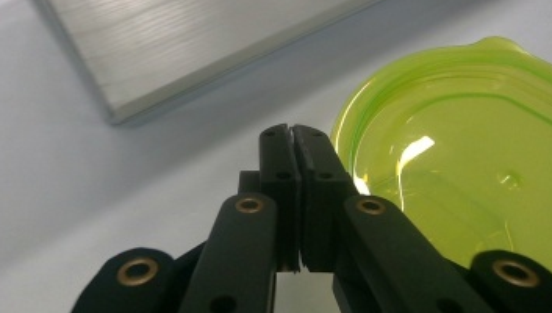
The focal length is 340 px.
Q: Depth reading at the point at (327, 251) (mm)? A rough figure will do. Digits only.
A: 86
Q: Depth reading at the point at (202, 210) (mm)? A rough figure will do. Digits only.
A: 157
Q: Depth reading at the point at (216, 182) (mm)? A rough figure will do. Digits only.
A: 165
